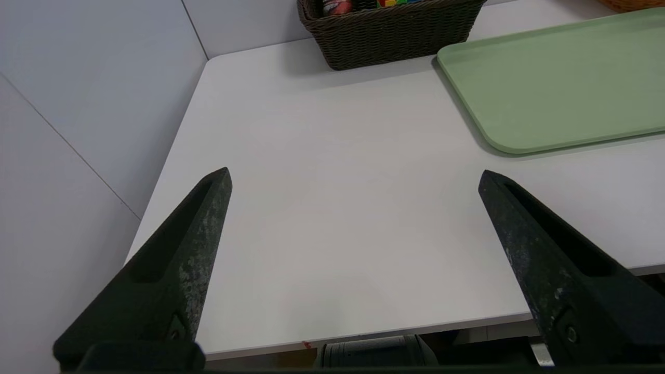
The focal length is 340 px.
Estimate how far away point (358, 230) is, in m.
0.343
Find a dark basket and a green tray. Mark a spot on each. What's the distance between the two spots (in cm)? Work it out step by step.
Dark basket: at (363, 38), depth ≈ 51.6 cm
Green tray: at (559, 86), depth ≈ 44.7 cm
Gap across the image ≈ 27.5 cm
Depth gap = 51.6 − 44.7 = 6.9 cm
Distance = √(gap across the image² + depth gap²) = √(27.5² + 6.9²) = 28.4 cm
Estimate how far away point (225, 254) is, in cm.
35.0
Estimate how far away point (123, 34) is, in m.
0.461
